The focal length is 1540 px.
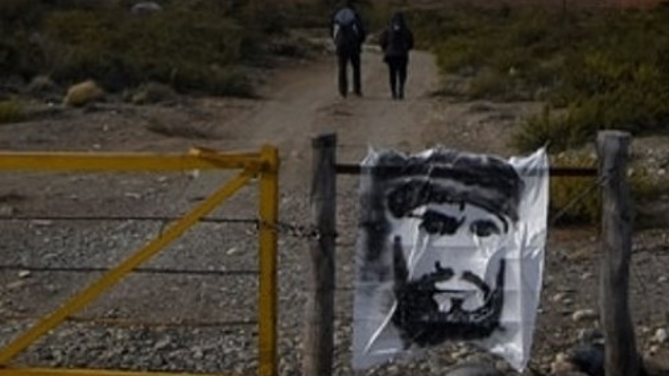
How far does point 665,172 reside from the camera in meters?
15.1

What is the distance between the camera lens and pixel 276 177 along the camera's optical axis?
7.53 m

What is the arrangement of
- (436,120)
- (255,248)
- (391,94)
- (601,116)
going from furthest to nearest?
(391,94) → (436,120) → (601,116) → (255,248)

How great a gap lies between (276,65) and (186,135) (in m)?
13.4

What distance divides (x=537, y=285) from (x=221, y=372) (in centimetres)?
190

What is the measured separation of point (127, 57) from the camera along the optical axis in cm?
2776

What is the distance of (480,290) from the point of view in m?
7.34

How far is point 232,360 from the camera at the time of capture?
27.8ft

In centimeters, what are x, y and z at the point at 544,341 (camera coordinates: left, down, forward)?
(-119, 87, 876)

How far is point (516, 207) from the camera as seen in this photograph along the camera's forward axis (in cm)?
726

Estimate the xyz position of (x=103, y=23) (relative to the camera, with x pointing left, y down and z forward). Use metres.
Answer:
(5.63, -4.03, 37.93)

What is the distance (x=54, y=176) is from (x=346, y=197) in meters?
3.80

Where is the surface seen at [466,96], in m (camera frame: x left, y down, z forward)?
(-2.06, -1.42, 24.03)

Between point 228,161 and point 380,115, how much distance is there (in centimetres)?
1489

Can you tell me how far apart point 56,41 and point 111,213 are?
1712cm

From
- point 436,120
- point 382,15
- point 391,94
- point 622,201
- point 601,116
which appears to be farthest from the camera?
point 382,15

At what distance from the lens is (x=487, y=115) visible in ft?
70.7

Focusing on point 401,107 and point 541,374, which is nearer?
point 541,374

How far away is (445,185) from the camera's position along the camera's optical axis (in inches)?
288

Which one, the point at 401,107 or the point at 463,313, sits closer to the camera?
the point at 463,313

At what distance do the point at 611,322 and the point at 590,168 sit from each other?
860 mm

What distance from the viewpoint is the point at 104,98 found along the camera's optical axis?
2408 cm
